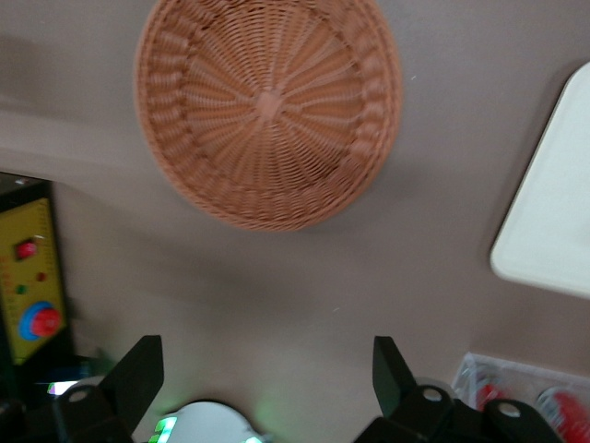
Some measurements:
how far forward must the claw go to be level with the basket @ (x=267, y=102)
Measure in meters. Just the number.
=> 0.296
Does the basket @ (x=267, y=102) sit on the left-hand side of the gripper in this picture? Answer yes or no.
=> Yes
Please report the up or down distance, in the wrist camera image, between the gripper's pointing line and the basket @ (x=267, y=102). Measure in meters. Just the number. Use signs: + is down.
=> -0.154
